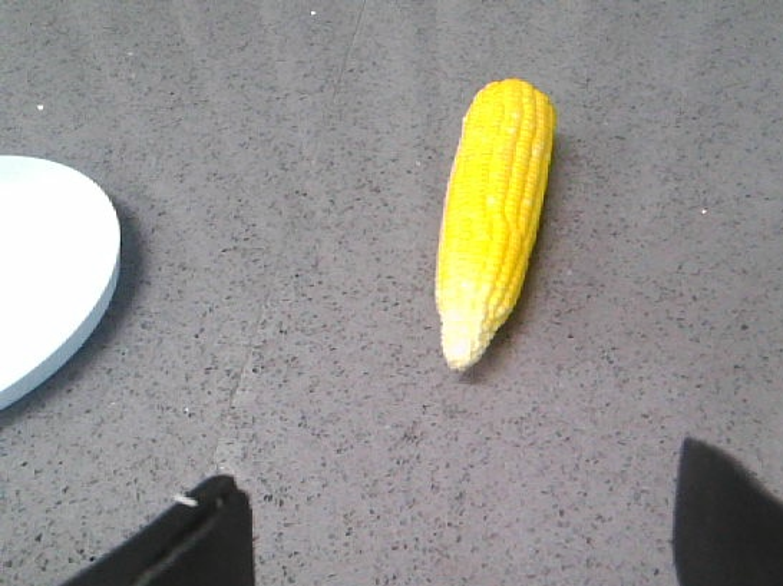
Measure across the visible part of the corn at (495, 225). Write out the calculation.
Actual size ~ 4.6 cm
Opposite edges: (443, 215), (534, 233)
Size in pixels = sqrt((534 - 443)**2 + (233 - 215)**2) = 93 px
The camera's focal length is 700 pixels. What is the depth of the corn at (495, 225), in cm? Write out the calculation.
Distance from the camera = focal length * actual size / size in pixels = 700 * 4.6 / 93 = 34.6 cm
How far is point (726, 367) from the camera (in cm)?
32.8
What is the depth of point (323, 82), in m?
0.48
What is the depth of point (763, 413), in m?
0.31
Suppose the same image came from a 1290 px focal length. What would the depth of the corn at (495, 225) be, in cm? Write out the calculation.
Distance from the camera = focal length * actual size / size in pixels = 1290 * 4.6 / 93 = 63.8 cm
